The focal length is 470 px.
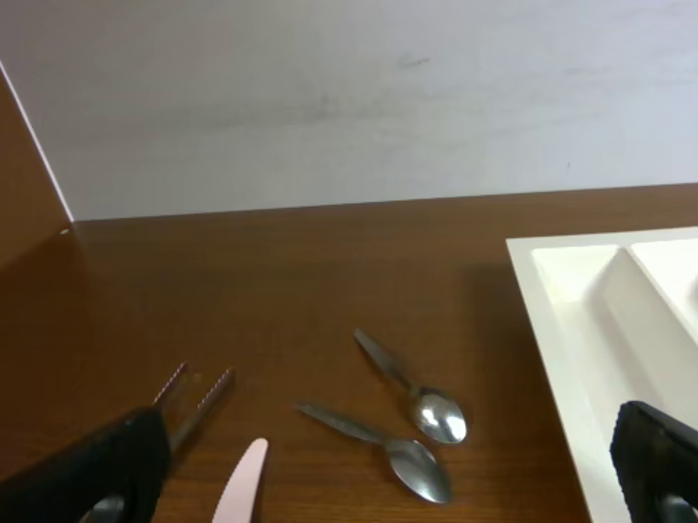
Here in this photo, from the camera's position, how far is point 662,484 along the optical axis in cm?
7.5

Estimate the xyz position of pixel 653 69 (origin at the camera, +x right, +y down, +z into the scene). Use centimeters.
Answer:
(33.8, -21.4, 49.0)

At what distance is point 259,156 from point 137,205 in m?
0.200

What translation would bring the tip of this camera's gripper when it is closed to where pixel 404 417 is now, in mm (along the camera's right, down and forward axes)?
(29, 69, 212)

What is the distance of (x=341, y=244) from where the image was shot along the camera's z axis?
0.534 meters

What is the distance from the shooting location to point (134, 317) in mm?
469

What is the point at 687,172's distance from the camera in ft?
1.756

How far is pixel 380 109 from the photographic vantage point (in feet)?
1.858

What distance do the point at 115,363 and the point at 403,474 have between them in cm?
27.0

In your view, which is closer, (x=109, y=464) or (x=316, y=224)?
(x=109, y=464)

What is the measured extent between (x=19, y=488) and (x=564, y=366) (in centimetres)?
25.7

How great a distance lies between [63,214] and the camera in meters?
0.701

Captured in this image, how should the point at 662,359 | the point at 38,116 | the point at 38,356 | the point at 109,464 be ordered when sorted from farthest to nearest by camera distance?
the point at 38,116, the point at 38,356, the point at 662,359, the point at 109,464

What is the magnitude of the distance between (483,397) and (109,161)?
58.2 centimetres

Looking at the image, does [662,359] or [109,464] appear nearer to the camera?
[109,464]

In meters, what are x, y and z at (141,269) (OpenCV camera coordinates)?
(-0.231, 0.009, 0.554)

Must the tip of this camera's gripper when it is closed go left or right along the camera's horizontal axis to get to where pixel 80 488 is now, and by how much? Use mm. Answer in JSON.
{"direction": "left", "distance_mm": 48}

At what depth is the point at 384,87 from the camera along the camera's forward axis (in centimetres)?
55.3

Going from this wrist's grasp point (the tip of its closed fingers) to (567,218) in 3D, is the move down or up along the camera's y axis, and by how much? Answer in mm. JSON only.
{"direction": "up", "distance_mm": 82}

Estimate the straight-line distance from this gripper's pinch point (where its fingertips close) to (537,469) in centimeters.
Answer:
20.8

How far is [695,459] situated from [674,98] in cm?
58.0

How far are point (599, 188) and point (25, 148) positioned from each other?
2.406ft

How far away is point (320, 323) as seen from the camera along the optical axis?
414 mm

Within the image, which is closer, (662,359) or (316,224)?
(662,359)

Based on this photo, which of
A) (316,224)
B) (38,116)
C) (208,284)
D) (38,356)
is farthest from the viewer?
(38,116)

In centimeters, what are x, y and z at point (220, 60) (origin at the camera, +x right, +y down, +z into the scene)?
(-15.0, -23.7, 57.0)

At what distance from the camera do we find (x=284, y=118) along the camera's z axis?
1.940 feet
